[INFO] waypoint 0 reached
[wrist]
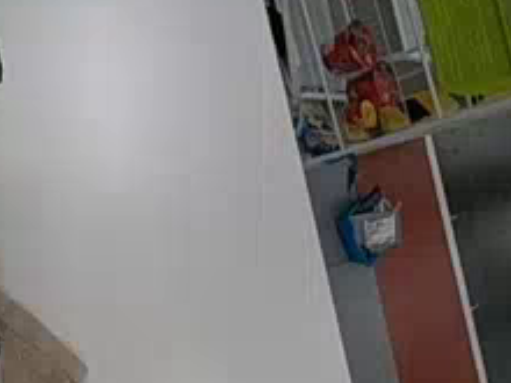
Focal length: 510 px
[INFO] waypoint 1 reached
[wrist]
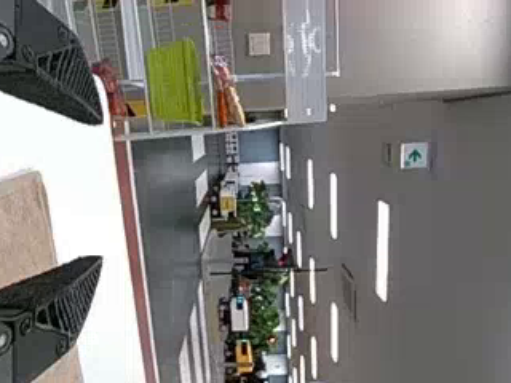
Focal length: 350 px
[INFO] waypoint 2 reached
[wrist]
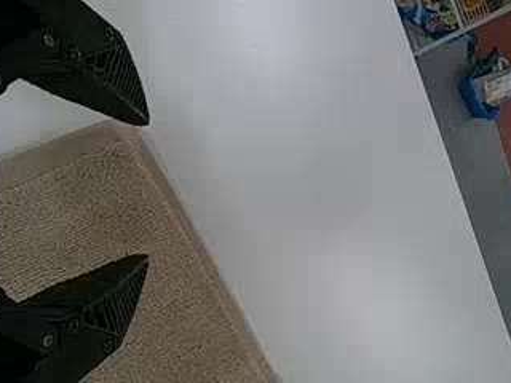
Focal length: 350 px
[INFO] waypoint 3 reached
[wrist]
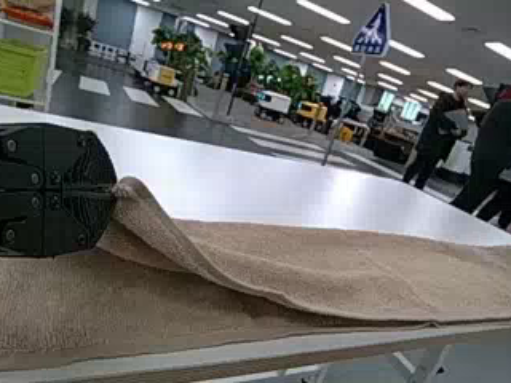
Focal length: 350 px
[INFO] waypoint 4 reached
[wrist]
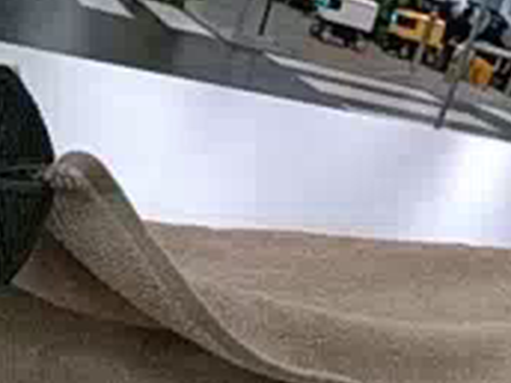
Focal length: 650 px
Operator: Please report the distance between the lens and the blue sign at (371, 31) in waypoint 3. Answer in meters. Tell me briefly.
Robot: About 3.49 metres from the camera.
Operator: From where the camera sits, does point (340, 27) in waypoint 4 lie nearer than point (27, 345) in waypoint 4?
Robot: no
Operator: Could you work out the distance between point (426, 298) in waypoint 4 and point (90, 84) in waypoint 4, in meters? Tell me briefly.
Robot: That's roughly 0.40 metres.
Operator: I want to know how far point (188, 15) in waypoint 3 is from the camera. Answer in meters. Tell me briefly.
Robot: Estimated at 6.89 metres.
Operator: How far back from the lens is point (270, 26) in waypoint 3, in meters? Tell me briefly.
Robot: About 6.85 metres from the camera.
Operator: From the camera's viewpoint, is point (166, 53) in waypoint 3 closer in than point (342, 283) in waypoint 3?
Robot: no
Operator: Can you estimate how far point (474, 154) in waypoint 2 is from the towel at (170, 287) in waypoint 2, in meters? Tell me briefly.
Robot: I'd say 1.81 metres.
